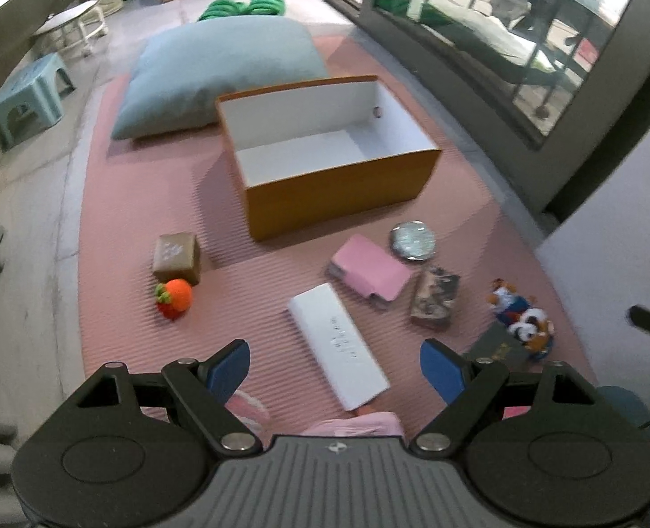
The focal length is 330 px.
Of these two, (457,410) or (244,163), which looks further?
(244,163)

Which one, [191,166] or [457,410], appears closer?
[457,410]

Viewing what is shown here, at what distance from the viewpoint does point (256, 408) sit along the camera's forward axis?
1.138 feet

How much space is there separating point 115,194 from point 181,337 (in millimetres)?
294

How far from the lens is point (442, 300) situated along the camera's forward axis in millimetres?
440

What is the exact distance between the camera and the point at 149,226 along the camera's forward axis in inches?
18.35

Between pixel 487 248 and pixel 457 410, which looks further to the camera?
pixel 487 248

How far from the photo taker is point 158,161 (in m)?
0.525

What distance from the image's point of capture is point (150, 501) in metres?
0.039

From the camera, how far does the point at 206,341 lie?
401mm

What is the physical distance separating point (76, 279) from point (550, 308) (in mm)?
785

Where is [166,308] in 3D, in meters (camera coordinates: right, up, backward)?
(-0.212, -0.059, -0.399)

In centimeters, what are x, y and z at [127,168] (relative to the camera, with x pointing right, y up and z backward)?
(-36.7, 17.6, -51.2)

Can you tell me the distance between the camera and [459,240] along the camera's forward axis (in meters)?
0.509

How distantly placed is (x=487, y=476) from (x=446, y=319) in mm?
411

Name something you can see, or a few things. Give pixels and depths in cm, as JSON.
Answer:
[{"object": "long white box", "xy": [337, 345], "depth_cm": 39.9}, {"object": "orange box", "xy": [336, 182], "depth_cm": 42.3}, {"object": "orange toy", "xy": [174, 298], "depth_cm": 39.7}, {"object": "pink mat", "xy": [125, 245], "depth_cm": 44.7}]

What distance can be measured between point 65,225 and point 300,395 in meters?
0.496

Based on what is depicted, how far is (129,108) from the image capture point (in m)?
0.508
